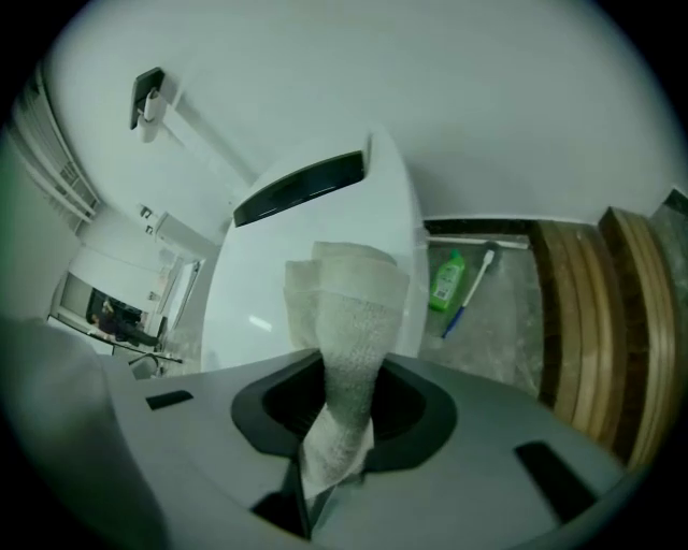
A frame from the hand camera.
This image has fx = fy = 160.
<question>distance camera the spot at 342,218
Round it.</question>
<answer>6in.</answer>
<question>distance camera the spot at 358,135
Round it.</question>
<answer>7in.</answer>
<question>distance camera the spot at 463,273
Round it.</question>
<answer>20in.</answer>
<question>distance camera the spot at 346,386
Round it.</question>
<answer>3in.</answer>
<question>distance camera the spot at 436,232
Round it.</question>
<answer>23in.</answer>
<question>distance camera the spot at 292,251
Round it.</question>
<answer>7in.</answer>
